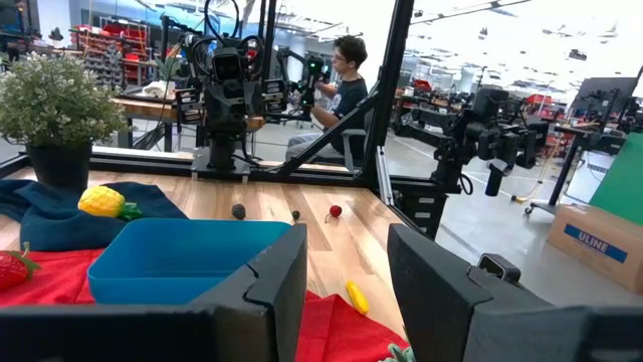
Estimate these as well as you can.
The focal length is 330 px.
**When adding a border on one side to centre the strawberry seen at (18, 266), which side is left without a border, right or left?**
right

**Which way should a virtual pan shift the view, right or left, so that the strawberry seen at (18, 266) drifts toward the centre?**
left

